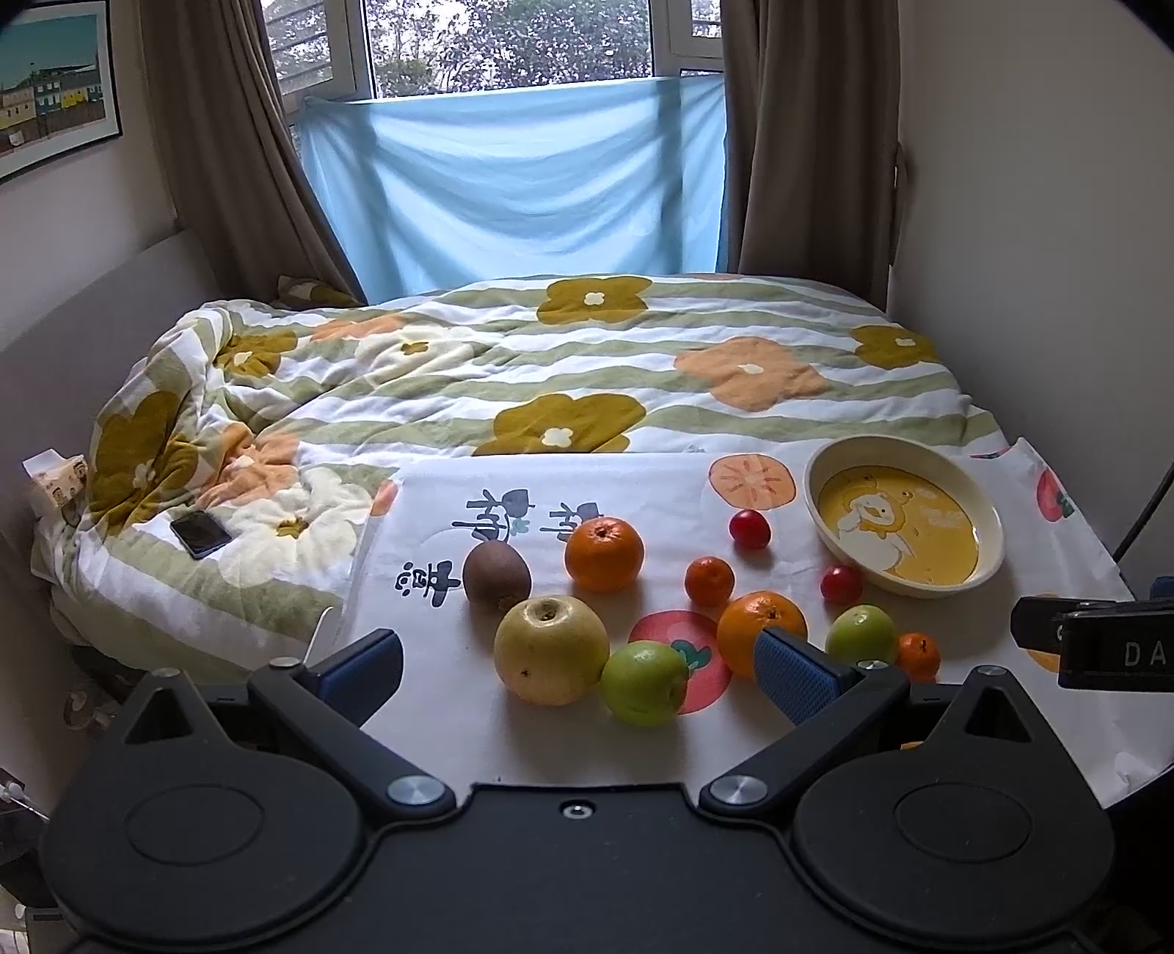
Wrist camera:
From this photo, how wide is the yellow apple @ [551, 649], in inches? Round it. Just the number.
3
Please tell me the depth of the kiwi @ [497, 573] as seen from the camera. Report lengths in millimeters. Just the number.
391
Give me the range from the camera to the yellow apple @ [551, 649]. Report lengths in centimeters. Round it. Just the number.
31
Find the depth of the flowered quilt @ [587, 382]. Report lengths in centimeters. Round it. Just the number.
99
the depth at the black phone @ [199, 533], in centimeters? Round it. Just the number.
76
